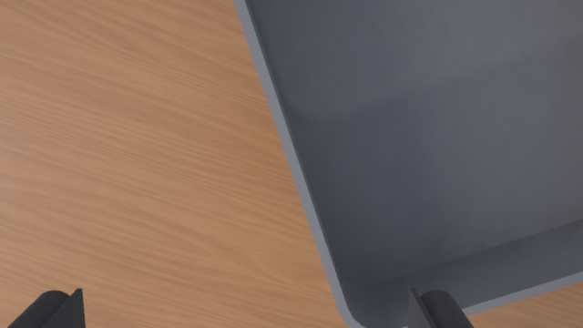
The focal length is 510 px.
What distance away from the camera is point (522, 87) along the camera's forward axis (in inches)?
9.92

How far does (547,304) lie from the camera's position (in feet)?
0.919

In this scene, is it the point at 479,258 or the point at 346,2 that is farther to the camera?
the point at 479,258

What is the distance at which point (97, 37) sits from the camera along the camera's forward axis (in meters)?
0.245

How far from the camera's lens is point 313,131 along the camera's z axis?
0.834 ft

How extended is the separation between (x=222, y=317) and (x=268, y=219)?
0.061 metres

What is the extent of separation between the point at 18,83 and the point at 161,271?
0.387 ft

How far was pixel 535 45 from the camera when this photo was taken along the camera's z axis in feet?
0.813

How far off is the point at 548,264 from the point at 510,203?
0.039m

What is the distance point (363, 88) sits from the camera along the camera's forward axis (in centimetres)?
25.0

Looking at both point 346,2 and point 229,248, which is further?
point 229,248

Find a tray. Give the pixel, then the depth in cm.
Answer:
(430,144), 25.7 cm

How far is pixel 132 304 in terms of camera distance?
274 mm

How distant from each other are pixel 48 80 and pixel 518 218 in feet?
0.815

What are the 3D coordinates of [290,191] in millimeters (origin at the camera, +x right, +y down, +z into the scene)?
(-1, 14, 263)

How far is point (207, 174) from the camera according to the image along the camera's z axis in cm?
26.0

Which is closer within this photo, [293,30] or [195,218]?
[293,30]

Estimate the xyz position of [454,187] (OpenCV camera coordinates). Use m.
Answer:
(0.084, 0.012, 0.262)
